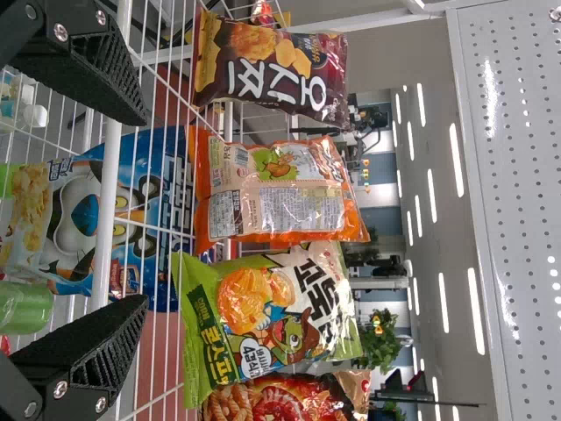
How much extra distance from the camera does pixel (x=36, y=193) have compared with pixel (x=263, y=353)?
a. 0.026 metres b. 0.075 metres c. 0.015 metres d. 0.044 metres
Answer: b. 0.075 metres
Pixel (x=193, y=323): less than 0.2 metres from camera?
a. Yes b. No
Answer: b. No
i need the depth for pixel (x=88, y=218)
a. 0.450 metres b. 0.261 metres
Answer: a. 0.450 metres
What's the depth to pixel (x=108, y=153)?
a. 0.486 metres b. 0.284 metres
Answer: b. 0.284 metres
